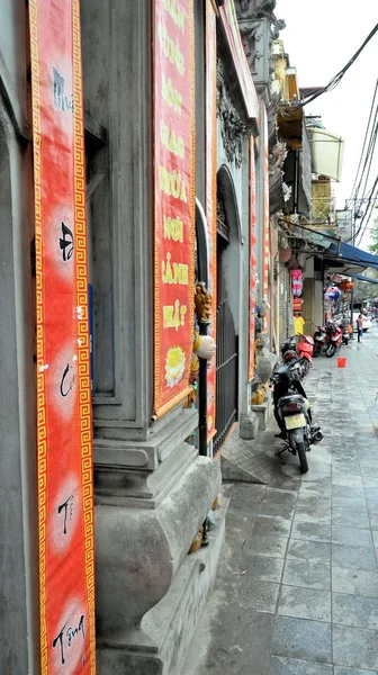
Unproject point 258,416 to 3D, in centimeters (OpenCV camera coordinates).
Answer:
(114, 131, 871)

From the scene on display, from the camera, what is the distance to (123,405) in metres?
2.68

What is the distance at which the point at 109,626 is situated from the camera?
2652mm

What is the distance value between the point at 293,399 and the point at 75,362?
16.7 ft

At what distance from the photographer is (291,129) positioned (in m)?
13.1

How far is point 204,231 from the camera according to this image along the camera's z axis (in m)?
4.11

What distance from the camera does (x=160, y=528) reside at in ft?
8.29

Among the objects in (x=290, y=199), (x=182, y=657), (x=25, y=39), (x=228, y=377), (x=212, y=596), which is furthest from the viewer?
(x=290, y=199)

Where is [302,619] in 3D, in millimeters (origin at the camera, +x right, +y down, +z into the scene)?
(772, 1924, 3596)

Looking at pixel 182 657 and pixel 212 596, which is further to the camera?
pixel 212 596

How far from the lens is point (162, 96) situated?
2.78m

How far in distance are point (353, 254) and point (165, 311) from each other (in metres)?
17.3

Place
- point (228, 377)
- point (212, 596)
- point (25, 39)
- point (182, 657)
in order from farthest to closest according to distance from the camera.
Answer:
point (228, 377)
point (212, 596)
point (182, 657)
point (25, 39)

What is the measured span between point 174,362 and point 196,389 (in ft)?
3.93

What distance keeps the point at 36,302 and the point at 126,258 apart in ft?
3.07

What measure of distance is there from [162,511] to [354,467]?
4.85 metres

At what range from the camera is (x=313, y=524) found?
5.12 metres

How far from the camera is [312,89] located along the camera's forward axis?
23734 millimetres

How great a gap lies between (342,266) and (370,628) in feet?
74.4

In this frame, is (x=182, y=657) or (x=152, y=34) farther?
(x=182, y=657)

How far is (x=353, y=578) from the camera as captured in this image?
4121mm

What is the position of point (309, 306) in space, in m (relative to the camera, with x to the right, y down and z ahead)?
(5.56, -1.42, 24.20)

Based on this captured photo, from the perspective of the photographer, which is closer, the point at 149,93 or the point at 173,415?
the point at 149,93
